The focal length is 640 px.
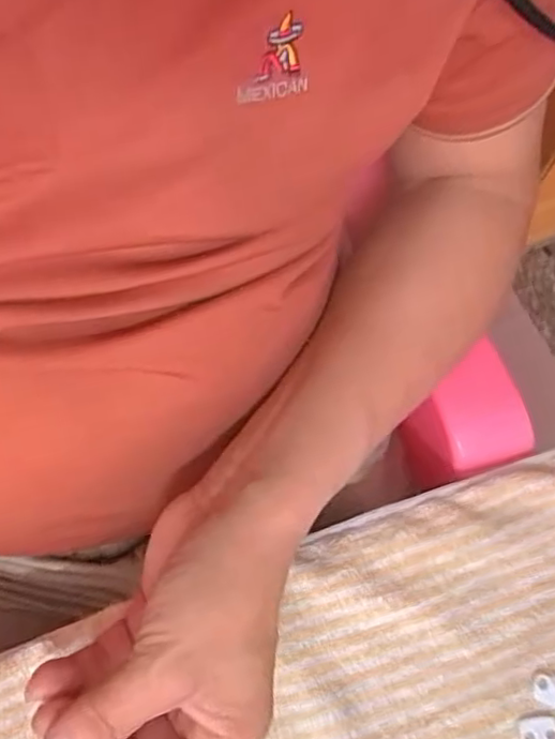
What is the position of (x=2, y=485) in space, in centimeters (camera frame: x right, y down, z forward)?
(-12.4, 5.3, 28.8)

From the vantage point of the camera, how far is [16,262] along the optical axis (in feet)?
0.808

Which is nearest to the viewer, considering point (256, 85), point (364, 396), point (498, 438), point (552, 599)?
point (256, 85)

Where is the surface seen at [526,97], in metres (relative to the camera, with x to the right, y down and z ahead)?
(0.115, -0.126, 0.301)

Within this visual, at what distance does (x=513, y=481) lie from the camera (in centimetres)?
34.8

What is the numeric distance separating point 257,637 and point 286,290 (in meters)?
0.151

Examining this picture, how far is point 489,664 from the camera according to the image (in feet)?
1.047

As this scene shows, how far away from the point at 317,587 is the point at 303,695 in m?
0.049

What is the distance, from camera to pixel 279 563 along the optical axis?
262 millimetres

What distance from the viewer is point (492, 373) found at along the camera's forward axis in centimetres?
37.8

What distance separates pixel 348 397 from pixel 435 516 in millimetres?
93

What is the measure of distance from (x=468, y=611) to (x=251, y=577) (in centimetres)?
13.4

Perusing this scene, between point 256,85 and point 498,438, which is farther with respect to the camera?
point 498,438

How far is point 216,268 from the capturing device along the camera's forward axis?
27.7 cm

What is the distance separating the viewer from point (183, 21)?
0.670 feet

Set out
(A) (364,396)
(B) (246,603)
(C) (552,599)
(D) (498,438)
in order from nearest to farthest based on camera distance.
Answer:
(B) (246,603)
(A) (364,396)
(C) (552,599)
(D) (498,438)

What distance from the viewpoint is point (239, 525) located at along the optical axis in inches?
10.04

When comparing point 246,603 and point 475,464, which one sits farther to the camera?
point 475,464

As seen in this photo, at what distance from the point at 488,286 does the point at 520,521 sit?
0.122m

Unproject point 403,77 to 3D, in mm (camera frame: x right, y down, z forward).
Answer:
(48, -111, 246)

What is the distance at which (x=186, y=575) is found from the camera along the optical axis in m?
0.246

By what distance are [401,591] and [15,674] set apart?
0.627 ft

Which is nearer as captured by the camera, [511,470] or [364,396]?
[364,396]
